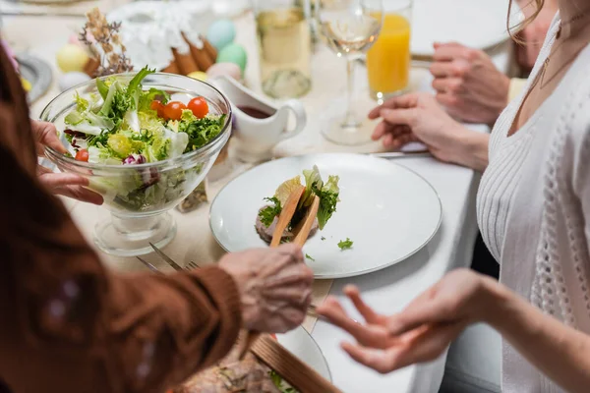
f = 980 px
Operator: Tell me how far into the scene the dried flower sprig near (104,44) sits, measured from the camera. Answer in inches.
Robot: In camera coordinates, the dried flower sprig near (104,44) has a depth of 52.4 inches.
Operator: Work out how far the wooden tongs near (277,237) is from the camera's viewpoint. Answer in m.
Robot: The wooden tongs near (277,237) appears at a camera distance of 1.123 meters.
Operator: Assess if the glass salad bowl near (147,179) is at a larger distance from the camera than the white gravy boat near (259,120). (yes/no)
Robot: no
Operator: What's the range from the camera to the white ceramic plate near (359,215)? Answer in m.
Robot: In this image, the depth of the white ceramic plate near (359,215) is roughly 1.210 meters.
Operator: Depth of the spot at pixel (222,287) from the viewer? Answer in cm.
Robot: The spot at pixel (222,287) has a depth from the camera of 86.2 centimeters.
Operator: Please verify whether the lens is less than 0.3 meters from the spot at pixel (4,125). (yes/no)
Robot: no
